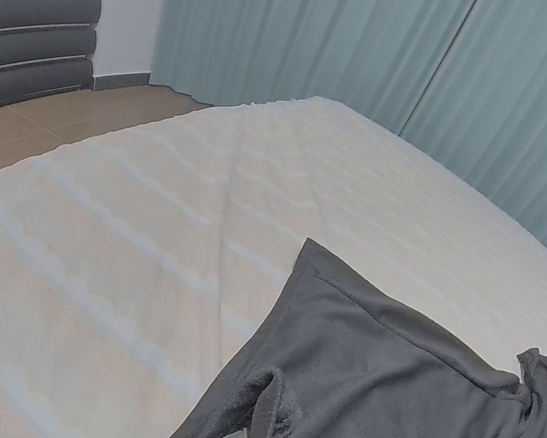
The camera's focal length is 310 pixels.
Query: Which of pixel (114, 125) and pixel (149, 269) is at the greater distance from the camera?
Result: Probably pixel (114, 125).
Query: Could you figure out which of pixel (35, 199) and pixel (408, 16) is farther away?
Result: Pixel (408, 16) sits farther back.
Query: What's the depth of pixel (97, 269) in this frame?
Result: Somewhere near 21.7 cm.
